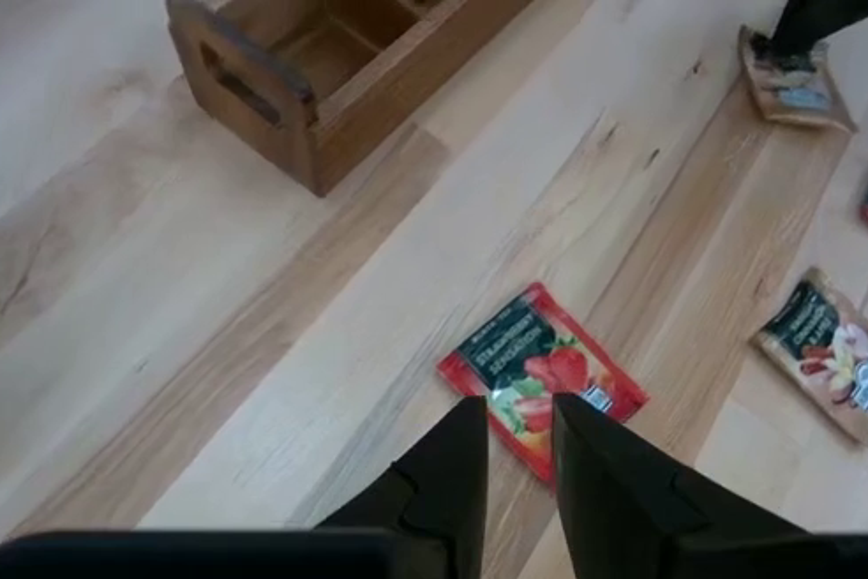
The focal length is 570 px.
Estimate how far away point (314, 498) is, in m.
0.23
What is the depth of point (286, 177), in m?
0.27
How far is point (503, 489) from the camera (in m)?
0.24
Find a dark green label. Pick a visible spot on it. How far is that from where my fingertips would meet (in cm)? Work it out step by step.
Where the fingertips would meet: pixel (524, 423), depth ≈ 11.0 cm
Dark green label: pixel (803, 327), depth ≈ 29.0 cm
Forward = object depth - fingertip depth = 29.0 - 11.0 = 18.0 cm
Right of the fingertips ≈ 15.9 cm
Down from the fingertips ≈ -1.7 cm
Total distance = √(forward² + right² + down²) = √(18.0² + 15.9² + (-1.7)²) = 24.1 cm
